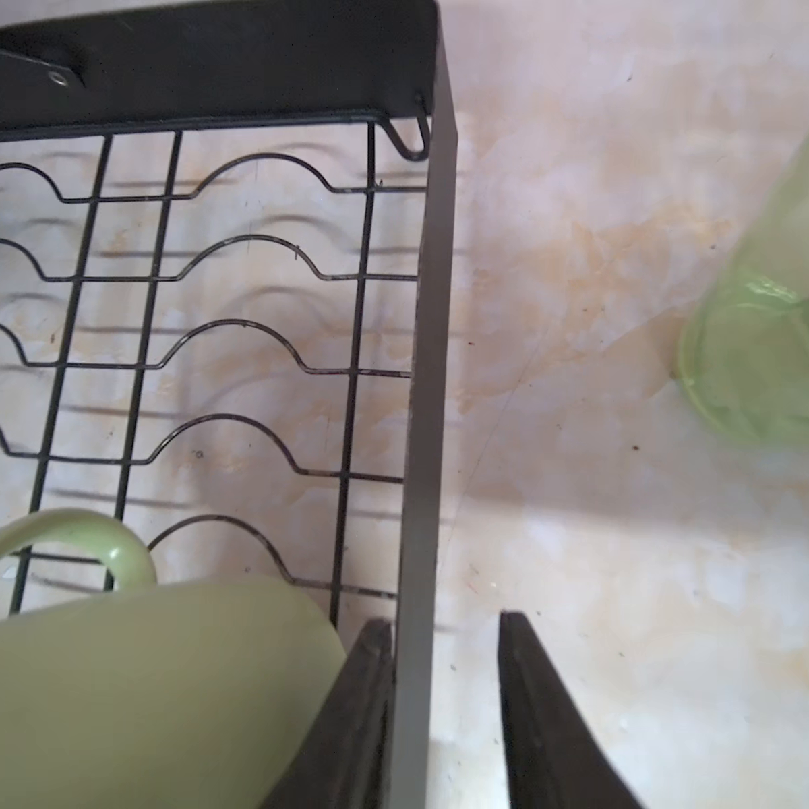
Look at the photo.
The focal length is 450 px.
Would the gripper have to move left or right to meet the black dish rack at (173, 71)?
Left.
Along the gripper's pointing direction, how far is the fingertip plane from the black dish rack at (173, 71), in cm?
13.6 centimetres.
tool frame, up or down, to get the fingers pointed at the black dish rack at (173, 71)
Up.
